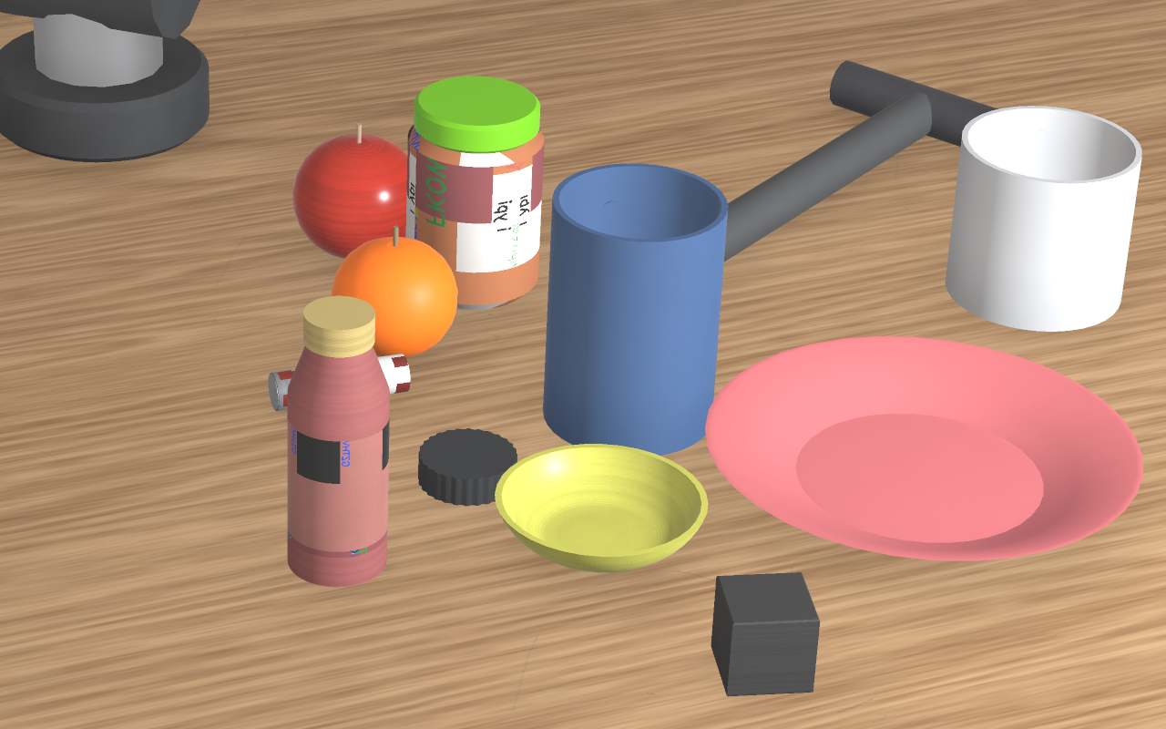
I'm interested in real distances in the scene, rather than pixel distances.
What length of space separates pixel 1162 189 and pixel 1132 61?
0.173 metres

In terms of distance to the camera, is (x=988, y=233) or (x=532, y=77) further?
(x=532, y=77)

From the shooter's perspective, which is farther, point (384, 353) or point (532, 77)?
point (532, 77)

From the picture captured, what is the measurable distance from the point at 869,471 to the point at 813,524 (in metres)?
0.075

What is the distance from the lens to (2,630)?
1.331m

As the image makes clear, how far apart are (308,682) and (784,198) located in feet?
1.564

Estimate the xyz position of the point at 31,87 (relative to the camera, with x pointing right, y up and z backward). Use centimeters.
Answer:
(-29.7, 14.9, -171.6)

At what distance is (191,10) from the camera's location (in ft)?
5.699

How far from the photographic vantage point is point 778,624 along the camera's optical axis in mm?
1297

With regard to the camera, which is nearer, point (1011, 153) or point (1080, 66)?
point (1011, 153)

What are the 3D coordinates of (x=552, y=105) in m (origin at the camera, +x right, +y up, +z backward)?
(-0.017, 0.147, -1.810)

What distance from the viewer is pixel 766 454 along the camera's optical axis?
4.806 feet

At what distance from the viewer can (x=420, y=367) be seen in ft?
5.053

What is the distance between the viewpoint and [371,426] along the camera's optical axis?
1338 mm

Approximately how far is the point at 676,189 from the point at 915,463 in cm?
16.9

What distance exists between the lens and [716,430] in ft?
4.786

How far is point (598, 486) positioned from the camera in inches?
56.51
